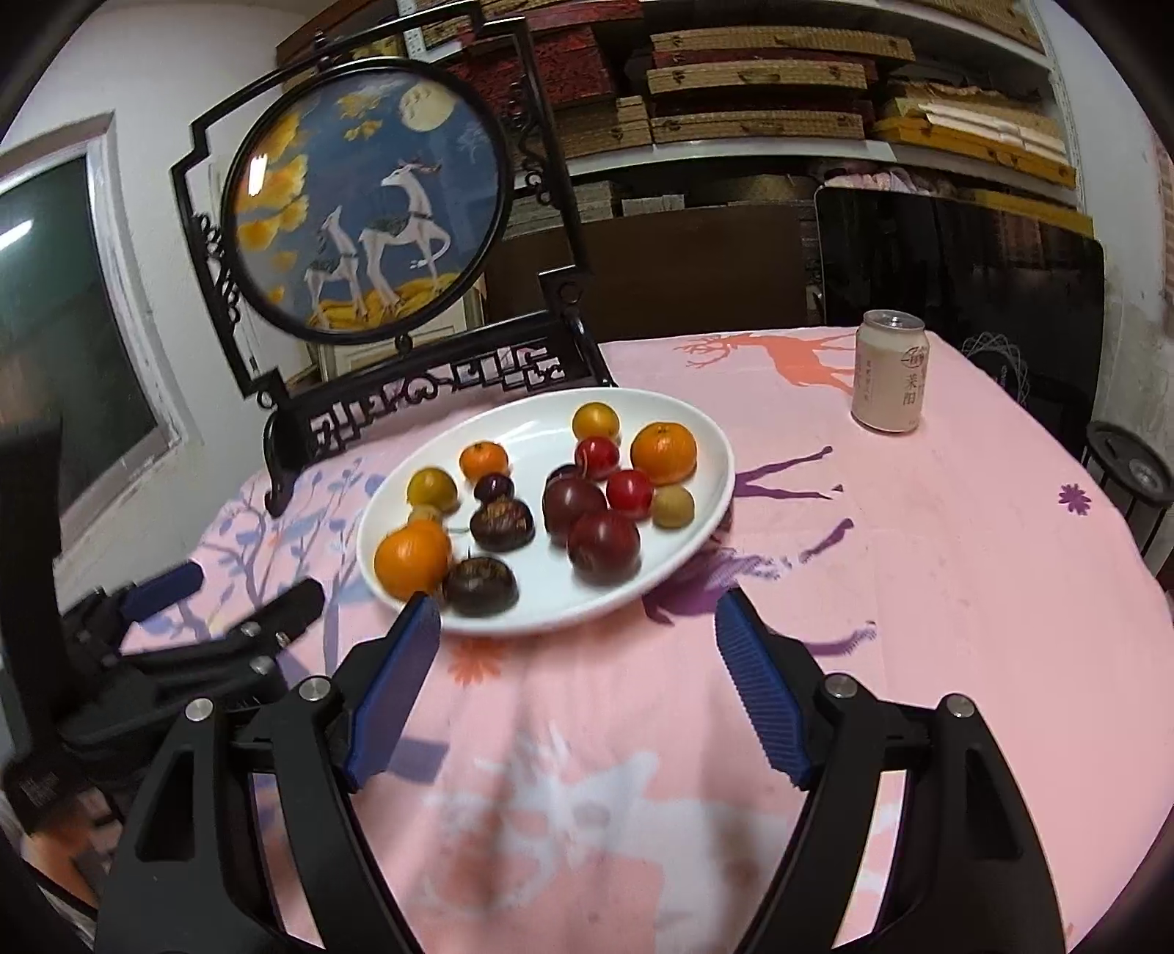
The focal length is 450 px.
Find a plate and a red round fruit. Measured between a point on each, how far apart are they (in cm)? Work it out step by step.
Plate: at (532, 428), depth ≈ 39.4 cm
Red round fruit: at (629, 488), depth ≈ 26.9 cm
Offset across the image ≈ 8.7 cm
Depth offset = 39.4 - 26.9 = 12.5 cm
Distance = √(offset across the image² + depth offset²) = √(8.7² + 12.5²) = 15.2 cm
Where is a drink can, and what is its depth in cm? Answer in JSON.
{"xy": [890, 339], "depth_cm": 26.9}
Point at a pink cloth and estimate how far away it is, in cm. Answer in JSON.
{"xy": [605, 803], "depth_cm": 14.8}
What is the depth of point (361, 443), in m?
0.477
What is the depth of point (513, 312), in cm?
115.0
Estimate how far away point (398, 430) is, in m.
0.489
